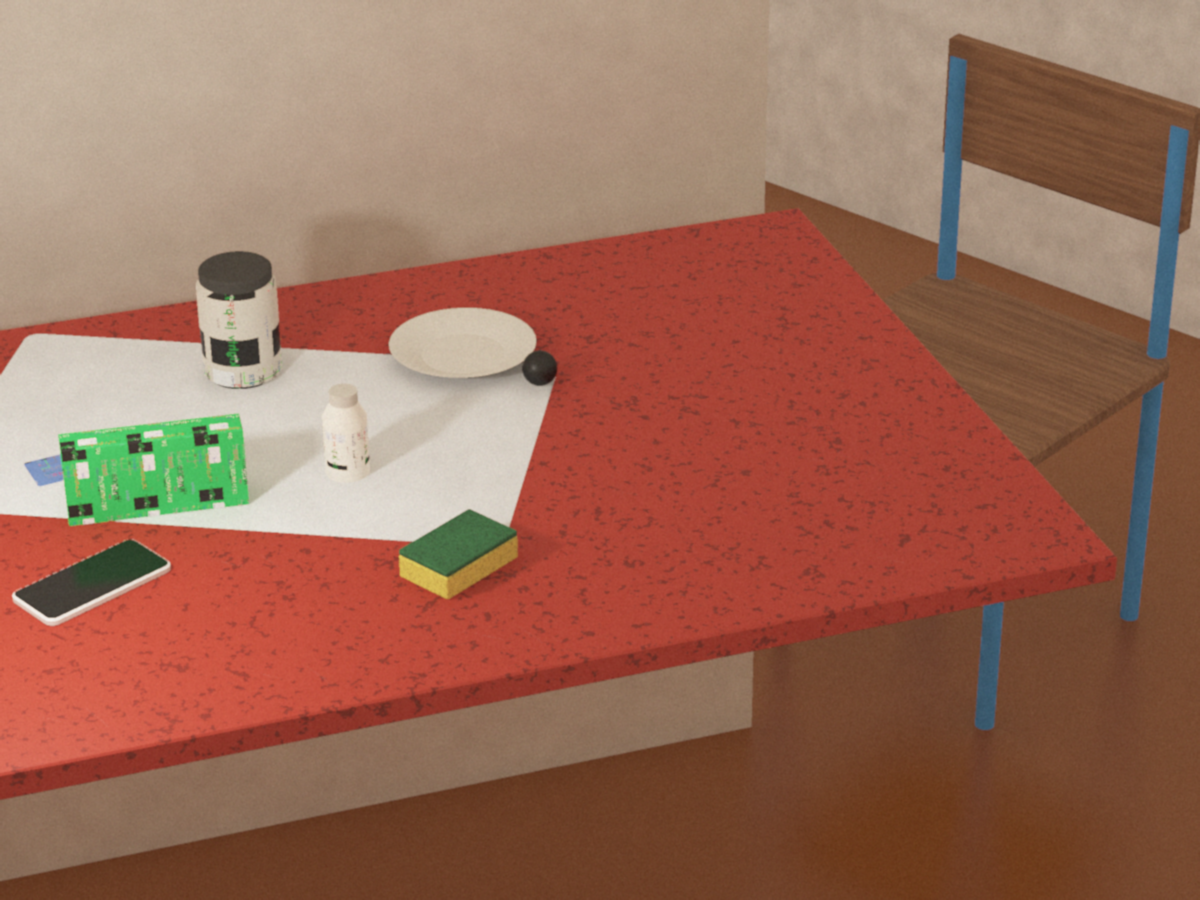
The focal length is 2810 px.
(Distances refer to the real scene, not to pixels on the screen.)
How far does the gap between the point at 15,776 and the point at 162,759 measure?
0.437ft

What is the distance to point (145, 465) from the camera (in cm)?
287.1

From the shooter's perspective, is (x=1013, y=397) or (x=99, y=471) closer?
(x=99, y=471)

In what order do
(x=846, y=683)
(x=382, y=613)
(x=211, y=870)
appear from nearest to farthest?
(x=382, y=613), (x=211, y=870), (x=846, y=683)

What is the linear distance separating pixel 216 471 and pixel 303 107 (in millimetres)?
671

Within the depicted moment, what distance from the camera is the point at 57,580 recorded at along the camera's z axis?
2785mm

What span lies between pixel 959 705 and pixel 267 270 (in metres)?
1.497

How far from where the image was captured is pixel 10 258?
3376 mm

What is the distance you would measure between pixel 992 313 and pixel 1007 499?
4.398ft

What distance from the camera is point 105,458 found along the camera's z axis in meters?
2.857

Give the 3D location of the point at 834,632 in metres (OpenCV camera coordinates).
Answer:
(0.230, 0.179, 2.756)

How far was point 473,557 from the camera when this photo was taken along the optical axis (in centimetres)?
277.2

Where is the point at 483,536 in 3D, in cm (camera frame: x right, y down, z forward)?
(-11.6, 8.6, 280.5)

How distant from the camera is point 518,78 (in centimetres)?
347.5

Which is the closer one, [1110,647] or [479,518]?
[479,518]

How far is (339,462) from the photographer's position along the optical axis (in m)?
2.947

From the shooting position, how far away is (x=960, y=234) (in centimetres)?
541.8
